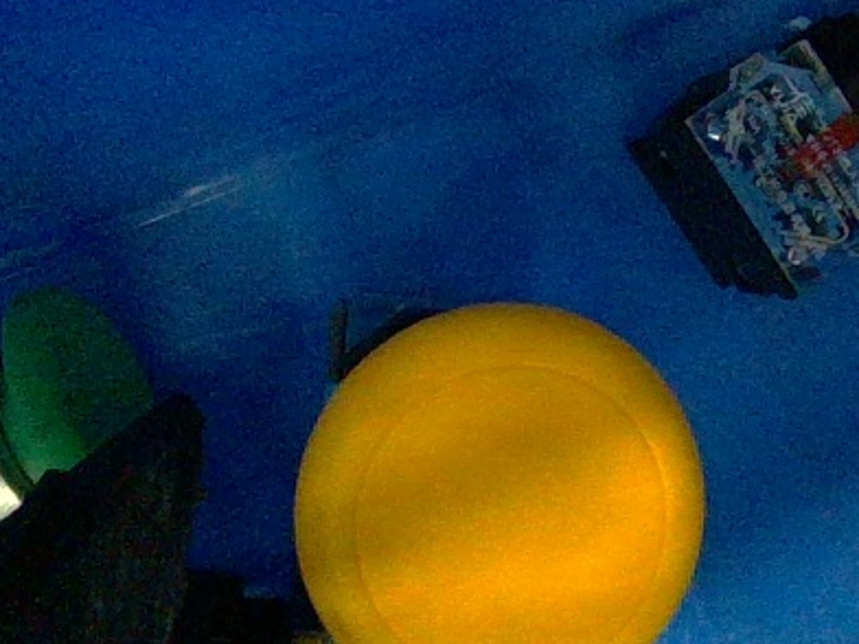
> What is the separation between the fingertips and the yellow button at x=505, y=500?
Approximately 2.3 cm.
